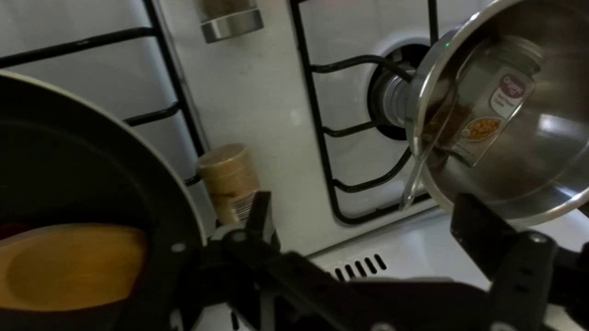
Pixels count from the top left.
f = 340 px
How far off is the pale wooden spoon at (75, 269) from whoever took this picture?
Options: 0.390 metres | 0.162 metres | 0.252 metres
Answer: 0.252 metres
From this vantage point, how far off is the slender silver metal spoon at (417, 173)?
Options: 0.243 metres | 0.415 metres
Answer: 0.243 metres
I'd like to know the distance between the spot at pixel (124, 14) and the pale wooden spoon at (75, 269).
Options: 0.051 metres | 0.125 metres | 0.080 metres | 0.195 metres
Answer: 0.195 metres
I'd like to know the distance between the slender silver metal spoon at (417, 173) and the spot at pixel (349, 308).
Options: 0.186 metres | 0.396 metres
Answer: 0.186 metres
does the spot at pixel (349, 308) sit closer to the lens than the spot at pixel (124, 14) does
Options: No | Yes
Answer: Yes
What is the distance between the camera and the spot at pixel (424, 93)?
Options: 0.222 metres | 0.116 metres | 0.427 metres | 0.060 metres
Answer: 0.222 metres
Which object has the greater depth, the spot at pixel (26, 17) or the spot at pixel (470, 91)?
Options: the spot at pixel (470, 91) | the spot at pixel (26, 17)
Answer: the spot at pixel (470, 91)
